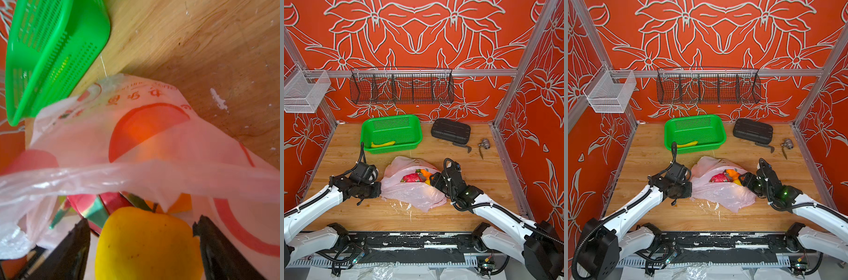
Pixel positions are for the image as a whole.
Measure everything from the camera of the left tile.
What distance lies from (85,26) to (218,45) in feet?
0.666

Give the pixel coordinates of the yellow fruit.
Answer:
(148, 244)

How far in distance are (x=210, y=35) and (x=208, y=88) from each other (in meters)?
0.057

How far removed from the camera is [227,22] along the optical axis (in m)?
0.161

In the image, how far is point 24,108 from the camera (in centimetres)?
34.1

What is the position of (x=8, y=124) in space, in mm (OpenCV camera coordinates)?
(-550, -61, 677)

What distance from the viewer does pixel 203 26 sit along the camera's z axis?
0.179m

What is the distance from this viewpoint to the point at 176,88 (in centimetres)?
19.8

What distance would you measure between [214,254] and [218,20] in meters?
0.205

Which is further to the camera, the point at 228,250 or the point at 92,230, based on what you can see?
the point at 92,230

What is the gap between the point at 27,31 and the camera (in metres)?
0.434

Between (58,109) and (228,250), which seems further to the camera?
(58,109)

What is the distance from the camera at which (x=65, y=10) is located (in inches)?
8.10

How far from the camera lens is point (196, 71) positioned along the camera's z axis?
18.4 cm

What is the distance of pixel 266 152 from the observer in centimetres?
13.8

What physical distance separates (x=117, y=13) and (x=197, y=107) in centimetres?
23.5

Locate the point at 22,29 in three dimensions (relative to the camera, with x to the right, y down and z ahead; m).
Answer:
(-0.316, -0.280, 0.428)

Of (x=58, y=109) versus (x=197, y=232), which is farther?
(x=58, y=109)
